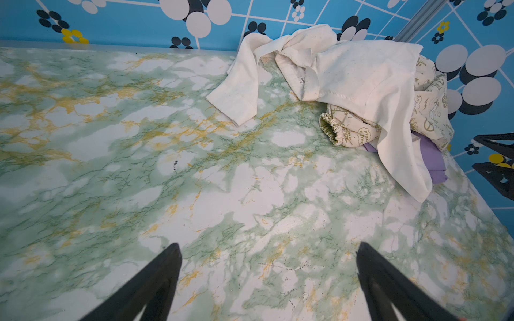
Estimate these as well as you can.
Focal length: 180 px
(1) jaws right of the white cloth at [357, 76]? Answer yes or no.
Solution: no
(2) Hey, is the beige cartoon-printed cloth at [348, 130] off to the right of your fingertips? Answer yes or no.
Solution: yes
(3) down or up in the image to keep the gripper away from the white cloth at [357, 76]?
Solution: down
(4) Would the fingertips move past the white cloth at [357, 76] with the gripper advancing 25 cm? Answer yes or no.
Solution: no
